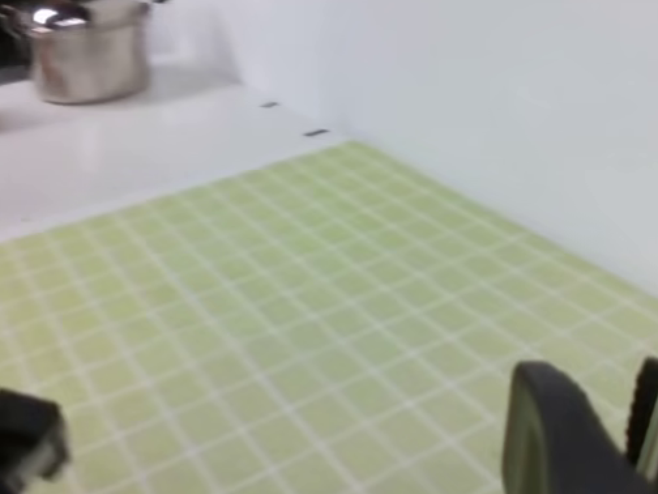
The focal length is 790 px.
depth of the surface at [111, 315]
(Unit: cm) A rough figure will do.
72 centimetres
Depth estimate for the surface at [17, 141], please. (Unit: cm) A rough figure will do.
113 centimetres
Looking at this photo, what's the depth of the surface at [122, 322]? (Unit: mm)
710 millimetres
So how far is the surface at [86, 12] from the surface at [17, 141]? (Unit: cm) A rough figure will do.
25 centimetres
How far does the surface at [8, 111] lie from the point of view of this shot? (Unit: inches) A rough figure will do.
49 inches
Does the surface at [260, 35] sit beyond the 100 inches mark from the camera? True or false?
False
